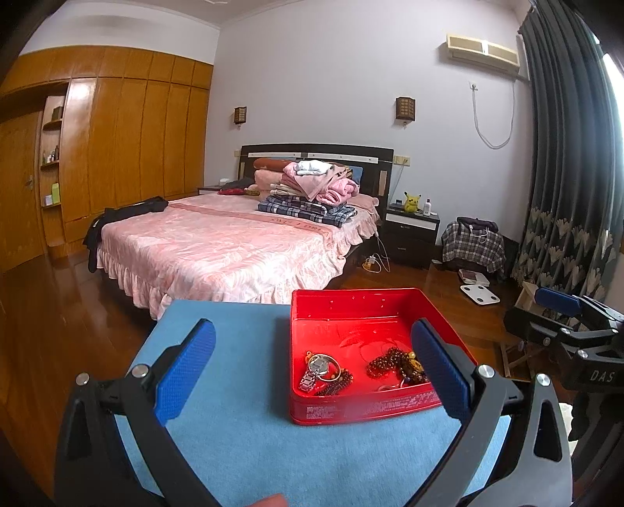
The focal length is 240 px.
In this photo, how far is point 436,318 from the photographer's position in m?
0.36

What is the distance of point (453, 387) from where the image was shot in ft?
0.22

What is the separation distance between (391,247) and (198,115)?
131.66 inches

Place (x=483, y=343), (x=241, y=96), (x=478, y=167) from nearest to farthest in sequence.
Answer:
1. (x=483, y=343)
2. (x=478, y=167)
3. (x=241, y=96)

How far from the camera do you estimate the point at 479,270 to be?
188.6 cm

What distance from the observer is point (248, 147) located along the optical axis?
9.430 feet

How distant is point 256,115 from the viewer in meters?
2.71

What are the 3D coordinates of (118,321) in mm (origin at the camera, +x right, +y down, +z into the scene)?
(-1197, 399, 1067)

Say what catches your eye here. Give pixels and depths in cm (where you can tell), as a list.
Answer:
- red tin box (350, 308): 44.6 cm
- blue-covered table (242, 447): 19.9 cm
- nightstand (414, 229): 193.9 cm
- silver watch (313, 374): 30.3 cm
- dark bead bracelet (335, 384)
- scale (479, 293): 157.7 cm

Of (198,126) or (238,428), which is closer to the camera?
(238,428)

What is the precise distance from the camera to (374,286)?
5.586 feet

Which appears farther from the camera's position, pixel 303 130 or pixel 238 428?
pixel 303 130

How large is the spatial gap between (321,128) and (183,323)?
2.58m

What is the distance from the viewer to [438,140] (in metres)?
1.94

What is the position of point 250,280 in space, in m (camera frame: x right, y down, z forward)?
(-0.203, 0.076, 0.751)

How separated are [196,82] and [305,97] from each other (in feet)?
6.17

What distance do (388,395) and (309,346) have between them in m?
0.18

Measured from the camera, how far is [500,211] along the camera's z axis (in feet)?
6.06
